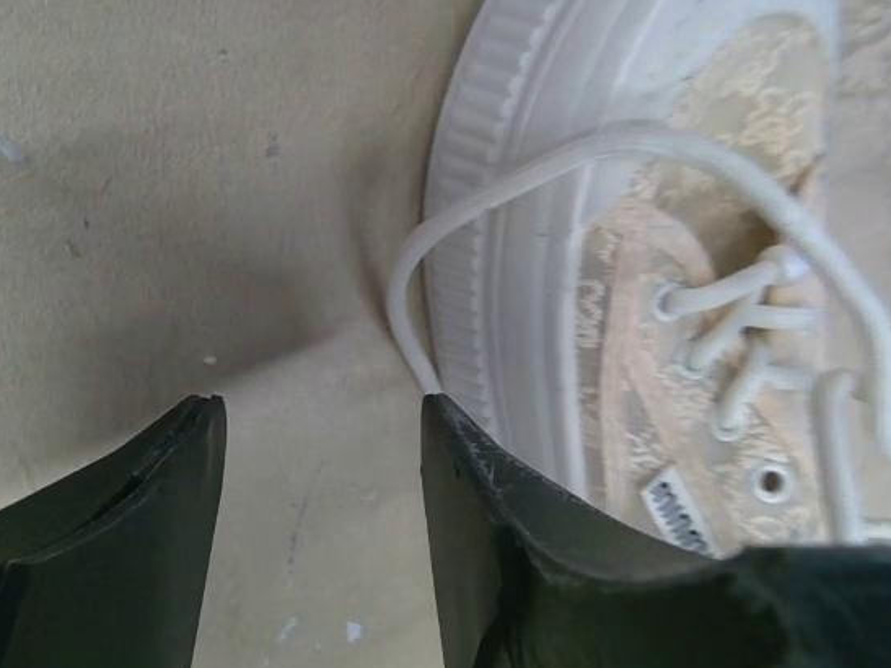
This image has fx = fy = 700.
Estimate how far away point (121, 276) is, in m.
0.144
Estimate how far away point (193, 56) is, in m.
0.139
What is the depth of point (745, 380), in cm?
15.8
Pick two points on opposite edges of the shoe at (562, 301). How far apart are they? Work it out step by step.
True span: about 10.4 cm
Edge pixels: (406, 356), (819, 212)
Span in the image = sqrt((819 - 406)^2 + (356 - 212)^2) = 437 px
